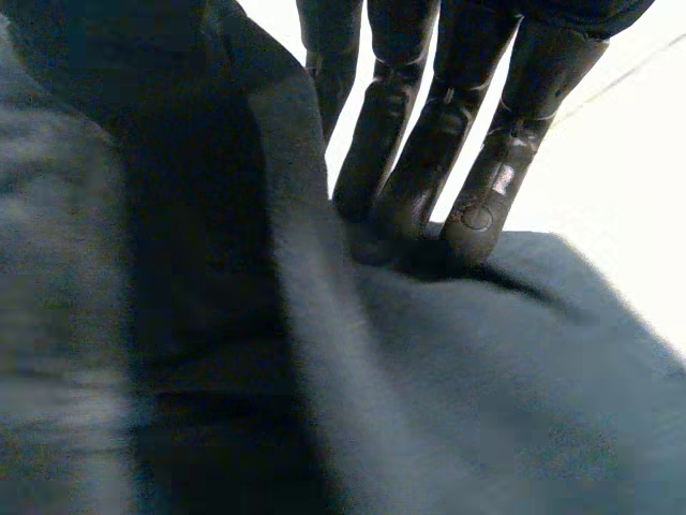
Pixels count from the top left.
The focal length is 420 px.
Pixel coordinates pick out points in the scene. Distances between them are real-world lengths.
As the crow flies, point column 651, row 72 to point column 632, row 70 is 3cm.
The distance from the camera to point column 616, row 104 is 75cm.
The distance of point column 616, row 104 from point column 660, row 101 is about 7cm.
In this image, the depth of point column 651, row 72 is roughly 72cm.
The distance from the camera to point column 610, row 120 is 75cm.
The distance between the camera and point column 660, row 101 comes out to 70cm.
